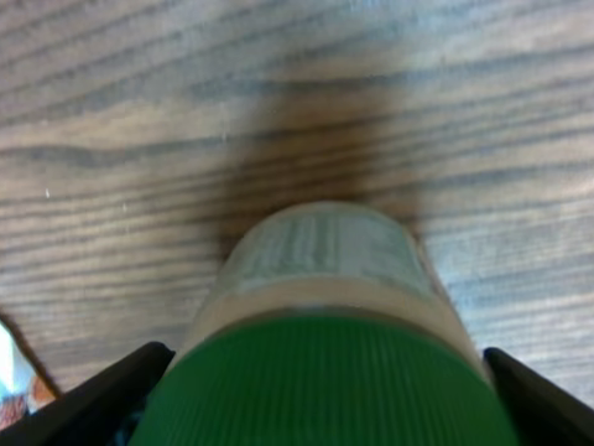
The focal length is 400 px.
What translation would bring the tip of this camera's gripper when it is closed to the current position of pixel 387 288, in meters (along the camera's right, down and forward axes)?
(0.012, -0.021, -0.019)

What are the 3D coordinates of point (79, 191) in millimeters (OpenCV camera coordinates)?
(-65, -10, 126)

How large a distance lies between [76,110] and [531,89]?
126mm

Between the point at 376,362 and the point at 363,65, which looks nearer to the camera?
the point at 376,362

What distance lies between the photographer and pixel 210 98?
11.2cm

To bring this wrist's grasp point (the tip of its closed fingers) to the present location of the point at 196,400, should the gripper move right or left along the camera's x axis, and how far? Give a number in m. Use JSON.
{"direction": "left", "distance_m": 0.020}

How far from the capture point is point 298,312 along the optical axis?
2.67 inches

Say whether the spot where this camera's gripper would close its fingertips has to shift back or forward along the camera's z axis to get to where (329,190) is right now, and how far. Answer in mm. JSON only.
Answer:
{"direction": "forward", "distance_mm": 23}

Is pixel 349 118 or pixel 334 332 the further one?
pixel 349 118

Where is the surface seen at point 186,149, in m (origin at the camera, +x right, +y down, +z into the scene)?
(-0.032, -0.021, 0.118)

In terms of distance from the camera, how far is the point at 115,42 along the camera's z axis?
0.110 meters

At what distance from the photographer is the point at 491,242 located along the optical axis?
0.119 metres

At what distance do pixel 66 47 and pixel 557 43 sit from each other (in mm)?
130

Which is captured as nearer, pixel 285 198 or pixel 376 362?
pixel 376 362

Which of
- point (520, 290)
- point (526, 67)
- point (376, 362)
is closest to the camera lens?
point (376, 362)

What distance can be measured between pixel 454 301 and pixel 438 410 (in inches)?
3.11

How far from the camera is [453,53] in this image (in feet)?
0.335

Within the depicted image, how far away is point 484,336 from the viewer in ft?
0.430

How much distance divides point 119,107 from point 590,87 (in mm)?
129

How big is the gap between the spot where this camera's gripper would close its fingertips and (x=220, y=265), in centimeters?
5.0

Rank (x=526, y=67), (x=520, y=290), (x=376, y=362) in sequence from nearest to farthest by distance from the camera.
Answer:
1. (x=376, y=362)
2. (x=526, y=67)
3. (x=520, y=290)

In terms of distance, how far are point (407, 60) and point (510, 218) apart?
0.182 ft

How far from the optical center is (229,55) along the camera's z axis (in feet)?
0.354

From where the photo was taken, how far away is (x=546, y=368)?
0.133 m

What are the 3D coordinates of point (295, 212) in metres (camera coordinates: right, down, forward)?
(0.000, -0.003, 0.117)

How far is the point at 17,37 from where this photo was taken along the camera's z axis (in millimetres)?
112

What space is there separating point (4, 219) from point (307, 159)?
9.7 centimetres
